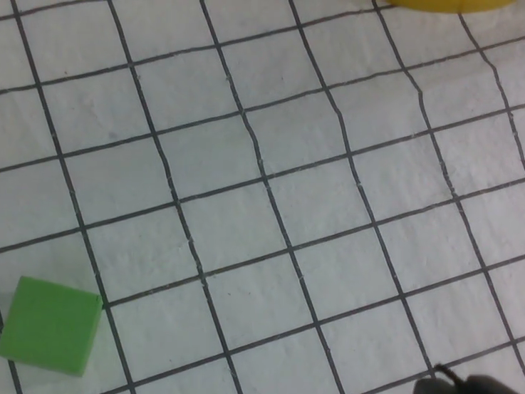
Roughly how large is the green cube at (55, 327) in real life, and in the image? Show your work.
True size ≈ 3.6 cm
Edges: (7, 315), (93, 337)
Size in pixels = √((93 - 7)² + (337 - 315)²) = 89 px
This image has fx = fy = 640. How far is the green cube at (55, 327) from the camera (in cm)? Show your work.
Distance from the camera = focal length · true size / size in pixels = 640 · 3.6 / 89 = 25.9 cm
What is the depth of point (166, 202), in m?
0.324
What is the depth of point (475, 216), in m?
0.352
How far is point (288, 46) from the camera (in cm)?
35.9
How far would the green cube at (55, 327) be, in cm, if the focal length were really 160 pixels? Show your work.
Distance from the camera = focal length · true size / size in pixels = 160 · 3.6 / 89 = 6.5 cm
